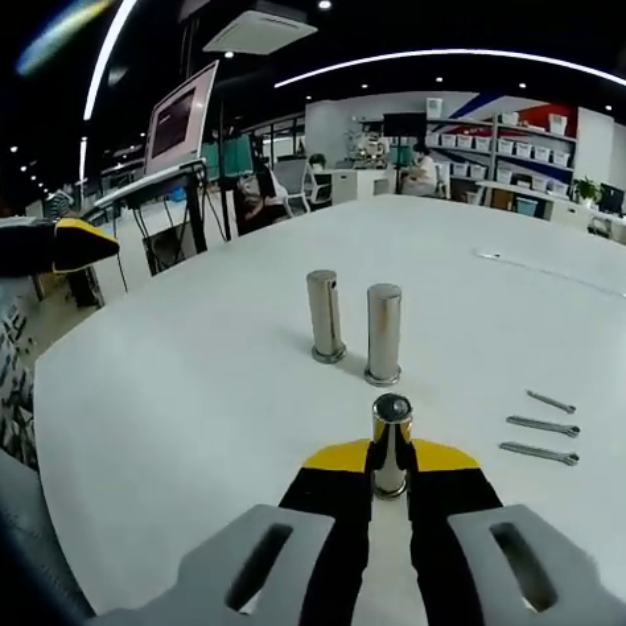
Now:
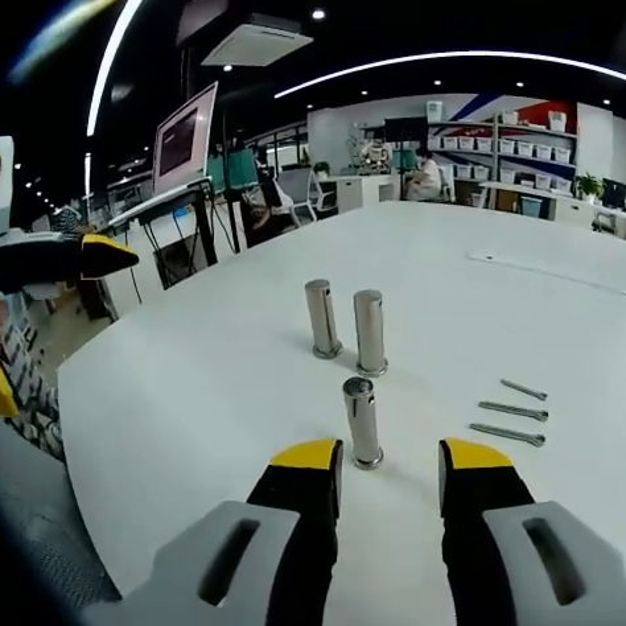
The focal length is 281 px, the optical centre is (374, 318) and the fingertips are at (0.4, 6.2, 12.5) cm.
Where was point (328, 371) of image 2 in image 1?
[330, 378]
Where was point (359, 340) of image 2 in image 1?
[370, 342]
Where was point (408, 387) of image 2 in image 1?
[426, 399]
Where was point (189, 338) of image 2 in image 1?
[174, 332]
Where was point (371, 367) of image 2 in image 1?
[383, 375]
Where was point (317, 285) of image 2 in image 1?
[322, 277]
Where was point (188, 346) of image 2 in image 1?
[172, 341]
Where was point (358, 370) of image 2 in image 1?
[366, 377]
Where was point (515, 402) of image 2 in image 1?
[545, 416]
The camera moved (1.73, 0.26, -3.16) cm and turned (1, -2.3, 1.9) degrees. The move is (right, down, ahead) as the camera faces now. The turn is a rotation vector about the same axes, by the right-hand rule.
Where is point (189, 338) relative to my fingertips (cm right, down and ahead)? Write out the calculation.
In image 1: (174, 332)
Lens distortion: too large to triangulate
Estimated depth ≈ 26.6 cm
Right of the camera ≈ -20.8 cm
Down from the camera ≈ 2.3 cm
From the fingertips = (right, down, depth) - fingertips = (-20.8, 2.3, 26.6) - (0.4, 6.2, 12.5) = (-21.2, -3.9, 14.1) cm
Would the fingertips close on that exact spot? no
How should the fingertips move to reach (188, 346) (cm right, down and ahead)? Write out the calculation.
In image 1: (172, 341)
Lens distortion: too large to triangulate
Estimated depth ≈ 25.3 cm
Right of the camera ≈ -20.0 cm
Down from the camera ≈ 3.1 cm
From the fingertips = (right, down, depth) - fingertips = (-20.0, 3.1, 25.3) - (0.4, 6.2, 12.5) = (-20.4, -3.1, 12.8) cm
Would the fingertips close on that exact spot? no
